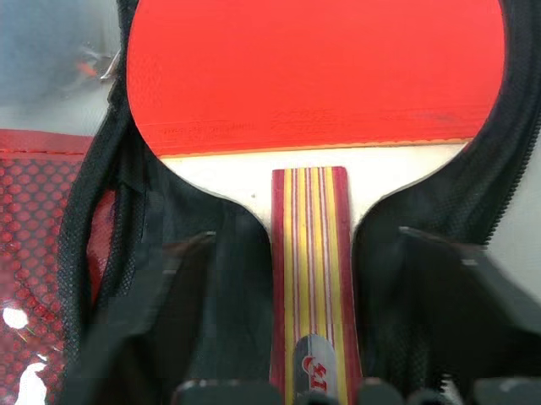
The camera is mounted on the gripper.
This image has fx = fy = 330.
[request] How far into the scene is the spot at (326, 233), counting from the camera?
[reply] 10.4 cm.
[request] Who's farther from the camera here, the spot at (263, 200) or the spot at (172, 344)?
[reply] The spot at (263, 200).
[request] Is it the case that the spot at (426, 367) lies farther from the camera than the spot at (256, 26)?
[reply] Nope.
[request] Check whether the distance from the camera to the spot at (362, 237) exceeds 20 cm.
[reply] Nope.
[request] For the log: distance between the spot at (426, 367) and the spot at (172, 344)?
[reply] 7.5 cm.
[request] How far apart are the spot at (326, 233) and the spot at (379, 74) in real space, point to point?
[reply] 6.1 cm.
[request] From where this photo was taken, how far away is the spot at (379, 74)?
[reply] 11.8 cm.
